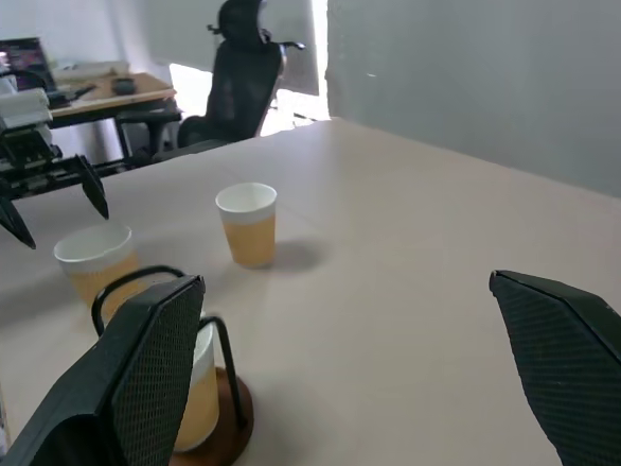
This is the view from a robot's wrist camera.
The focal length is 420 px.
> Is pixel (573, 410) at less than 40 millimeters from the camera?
no
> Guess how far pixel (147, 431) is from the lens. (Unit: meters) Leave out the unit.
0.068
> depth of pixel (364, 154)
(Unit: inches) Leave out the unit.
32.1
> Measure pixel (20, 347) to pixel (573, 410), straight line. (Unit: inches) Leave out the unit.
18.8
